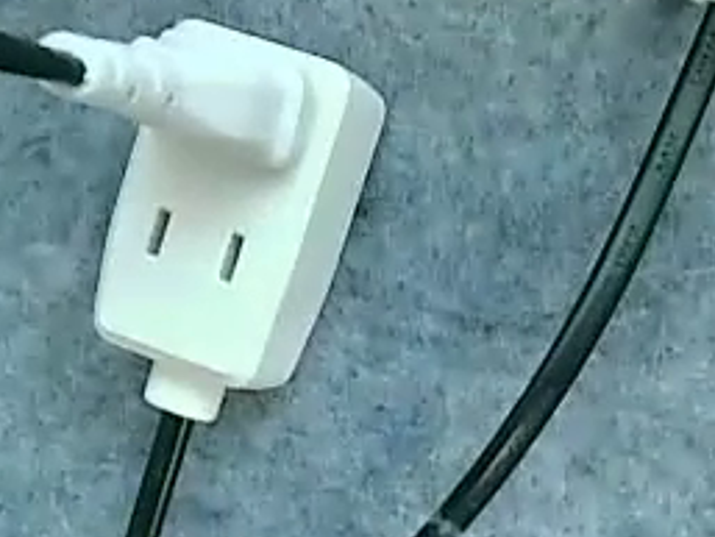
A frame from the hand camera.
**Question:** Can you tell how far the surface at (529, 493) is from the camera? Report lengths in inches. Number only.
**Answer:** 7.2

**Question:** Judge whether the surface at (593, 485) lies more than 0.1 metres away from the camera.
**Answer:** Yep.

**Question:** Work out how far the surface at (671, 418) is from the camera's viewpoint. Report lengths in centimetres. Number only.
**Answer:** 17.9

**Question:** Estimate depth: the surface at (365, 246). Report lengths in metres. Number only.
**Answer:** 0.194

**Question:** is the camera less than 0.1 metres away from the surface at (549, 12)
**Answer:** Nope.

